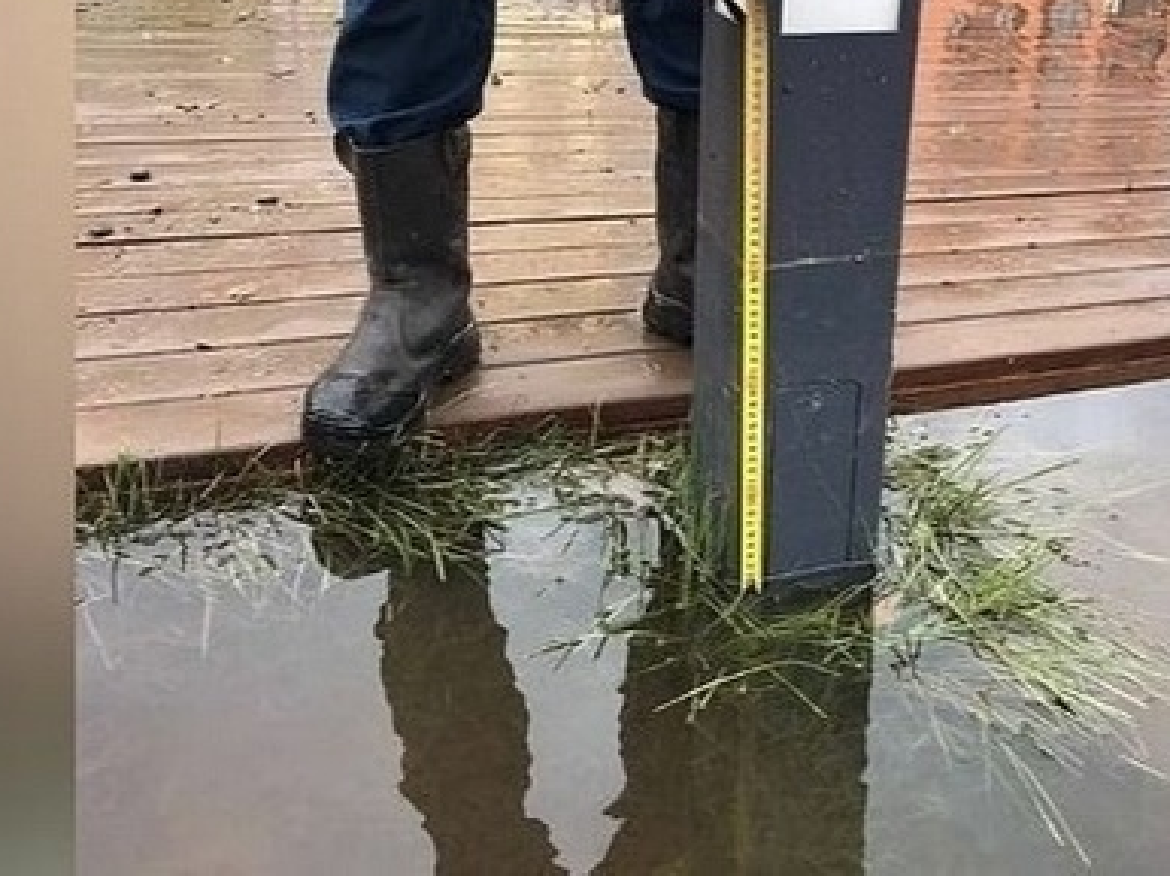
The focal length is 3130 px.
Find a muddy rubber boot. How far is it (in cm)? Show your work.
Location: (401, 298)
Opposite edges: (362, 453), (437, 134)
Apparent size = √((437 - 362)² + (453 - 134)²) = 328 px
True size ≈ 28.8 cm
Depth = focal length × true size / apparent size = 3130 × 28.8 / 328 = 274.8 cm
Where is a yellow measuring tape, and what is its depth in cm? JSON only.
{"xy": [750, 304], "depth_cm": 240.0}
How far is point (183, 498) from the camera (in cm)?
263.4
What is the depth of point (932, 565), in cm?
257.6
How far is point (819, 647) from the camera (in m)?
2.44
